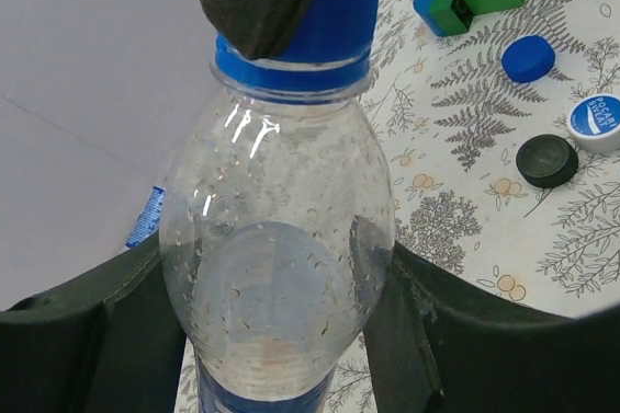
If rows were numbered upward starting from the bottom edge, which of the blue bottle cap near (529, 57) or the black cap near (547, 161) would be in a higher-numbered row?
the blue bottle cap
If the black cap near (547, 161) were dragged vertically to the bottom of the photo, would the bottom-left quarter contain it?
no
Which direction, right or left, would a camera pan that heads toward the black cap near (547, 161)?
right
